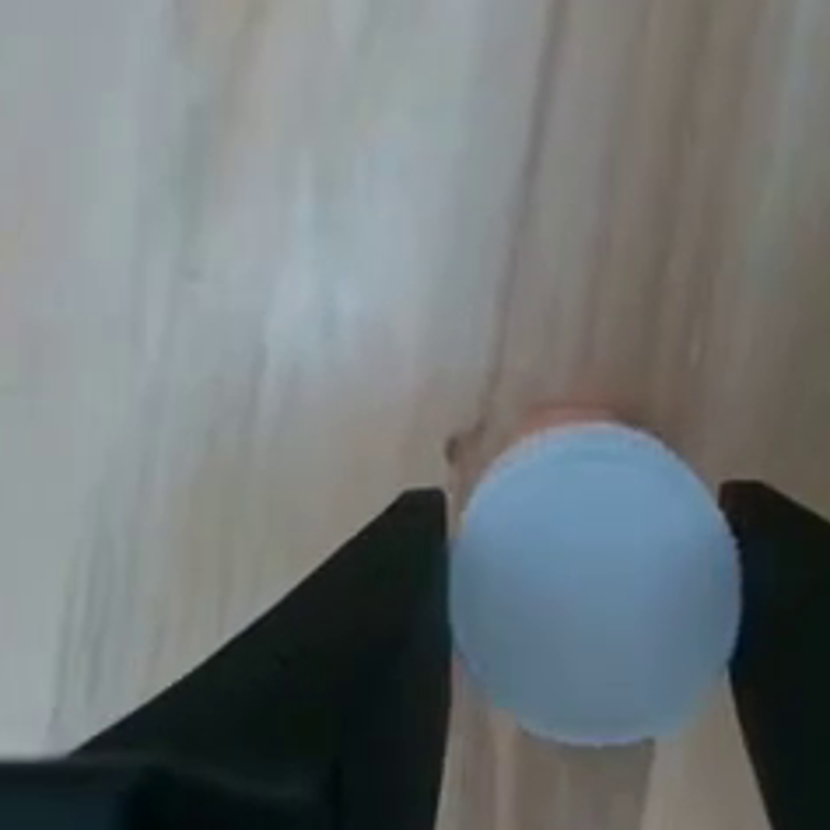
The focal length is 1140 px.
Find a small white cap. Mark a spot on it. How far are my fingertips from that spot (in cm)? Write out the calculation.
Where the fingertips would meet: pixel (581, 538), depth: about 11.0 cm
Small white cap: pixel (593, 551), depth: about 9.1 cm
Ahead = object depth - fingertip depth = 9.1 - 11.0 = -1.9 cm
Right of the fingertips: about -0.1 cm
Down from the fingertips: about -0.2 cm
Straight-line distance = sqrt(ahead^2 + right^2 + down^2) = sqrt((-1.9)^2 + (-0.1)^2 + (-0.2)^2) = 1.9 cm
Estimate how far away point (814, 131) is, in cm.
15.5
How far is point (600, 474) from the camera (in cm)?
9.1
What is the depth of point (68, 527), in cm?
16.2
